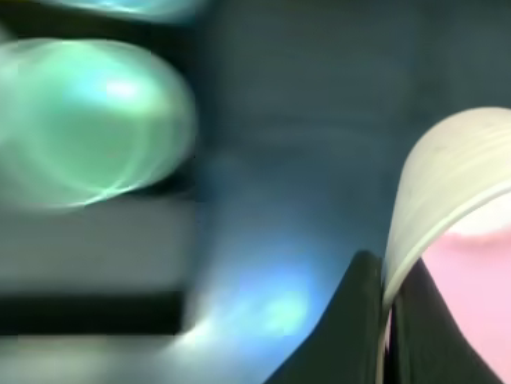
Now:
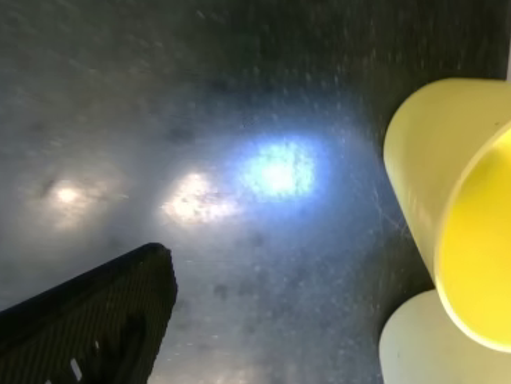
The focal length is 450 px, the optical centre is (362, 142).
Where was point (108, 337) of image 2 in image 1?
on the gripper
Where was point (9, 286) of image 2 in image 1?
out of view
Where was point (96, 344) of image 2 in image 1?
on the gripper
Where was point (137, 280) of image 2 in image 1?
on the gripper
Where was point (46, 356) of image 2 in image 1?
on the gripper
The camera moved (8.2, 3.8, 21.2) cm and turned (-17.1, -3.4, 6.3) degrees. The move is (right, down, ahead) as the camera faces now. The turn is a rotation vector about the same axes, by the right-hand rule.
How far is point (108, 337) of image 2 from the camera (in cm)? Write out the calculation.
Same point in image 1: it moves with the camera, so can't triangulate
Depth ≈ 7.7 cm
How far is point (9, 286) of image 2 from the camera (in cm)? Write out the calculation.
Same point in image 1: out of view, so can't triangulate
Depth ≈ 16.5 cm
